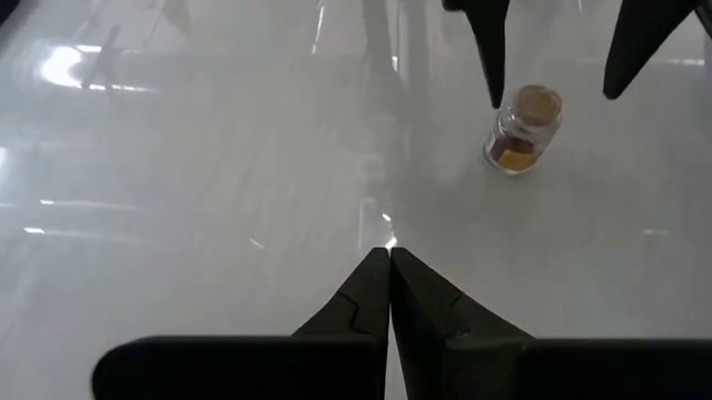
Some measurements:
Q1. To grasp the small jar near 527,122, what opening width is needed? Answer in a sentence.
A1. Measured across, the small jar near 527,122 comes to 1.5 in.

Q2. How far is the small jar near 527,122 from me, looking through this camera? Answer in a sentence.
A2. The picture puts the small jar near 527,122 at a depth of 9.2 in.

